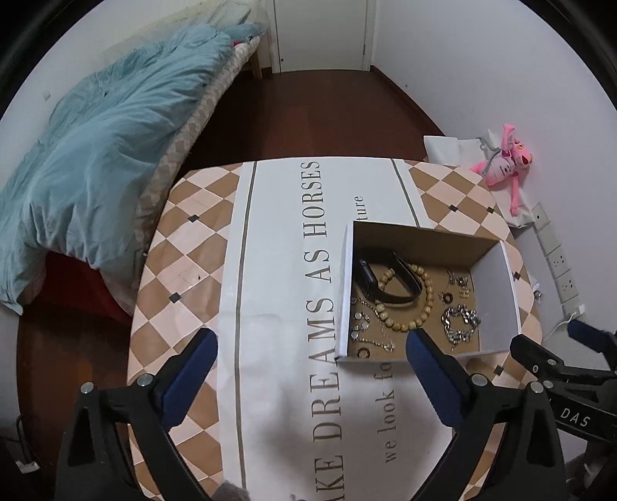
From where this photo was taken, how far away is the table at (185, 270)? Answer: ~10.6 inches
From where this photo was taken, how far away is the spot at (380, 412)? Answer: ~7.6 inches
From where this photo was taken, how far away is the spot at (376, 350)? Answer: ~8.8 inches
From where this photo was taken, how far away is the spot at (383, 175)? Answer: ~13.4 inches
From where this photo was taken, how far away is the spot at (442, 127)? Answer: ~40.2 inches
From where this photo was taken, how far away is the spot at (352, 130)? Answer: ~45.4 inches
